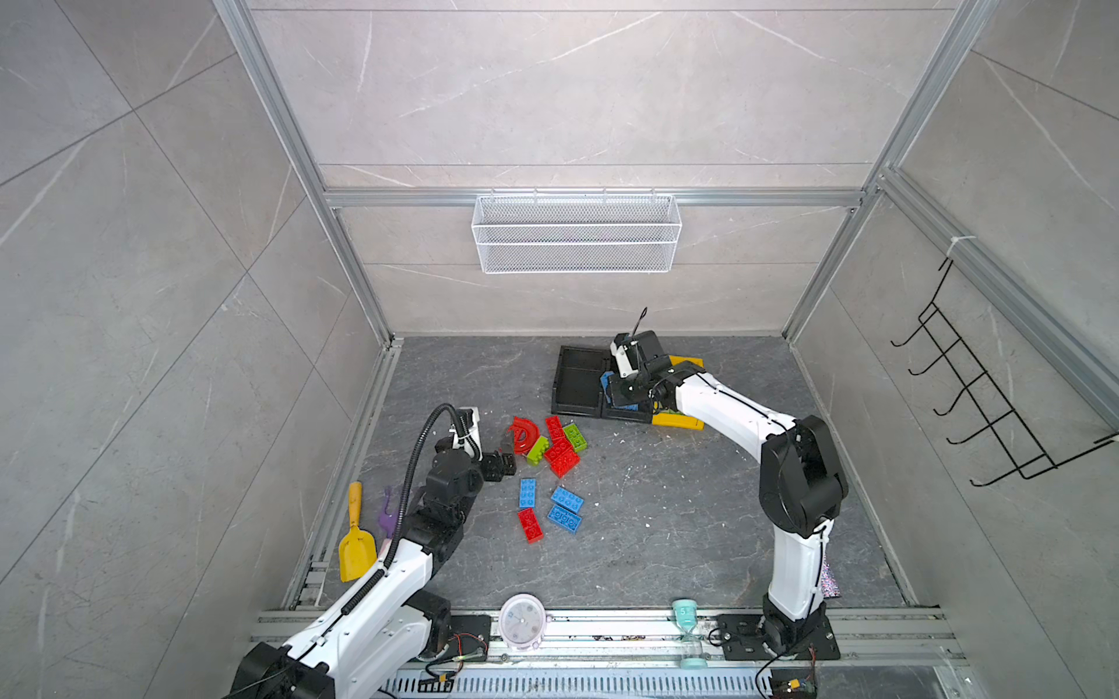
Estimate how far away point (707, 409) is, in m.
0.63
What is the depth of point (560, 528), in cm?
86.6
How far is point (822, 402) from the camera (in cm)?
114.5
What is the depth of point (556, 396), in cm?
101.6
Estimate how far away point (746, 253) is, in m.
1.06
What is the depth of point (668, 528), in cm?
88.1
